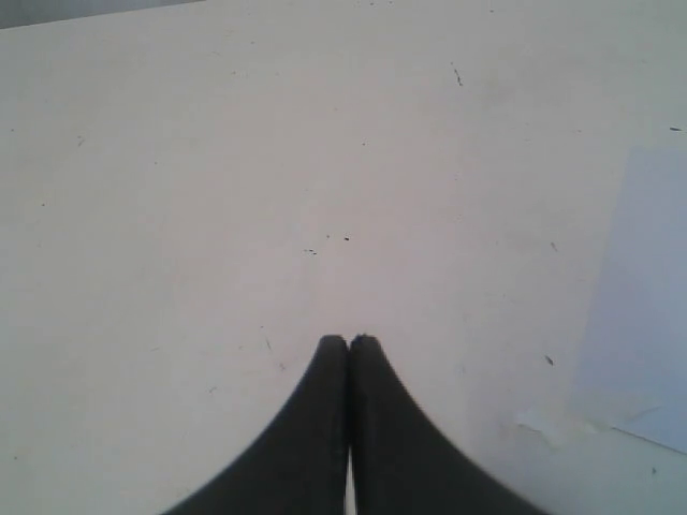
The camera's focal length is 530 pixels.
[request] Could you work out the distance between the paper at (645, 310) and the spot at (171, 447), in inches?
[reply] Approx. 9.3 inches.
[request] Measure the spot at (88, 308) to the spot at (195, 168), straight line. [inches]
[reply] Approx. 5.3 inches.
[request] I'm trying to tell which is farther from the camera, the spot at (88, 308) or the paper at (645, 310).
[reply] The spot at (88, 308).
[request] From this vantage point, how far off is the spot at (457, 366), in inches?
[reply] Approx. 10.0 inches.
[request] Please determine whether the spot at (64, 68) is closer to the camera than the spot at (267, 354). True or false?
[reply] False.
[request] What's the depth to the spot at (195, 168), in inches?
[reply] Approx. 15.9 inches.
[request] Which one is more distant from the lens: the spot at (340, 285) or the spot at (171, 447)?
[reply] The spot at (340, 285).
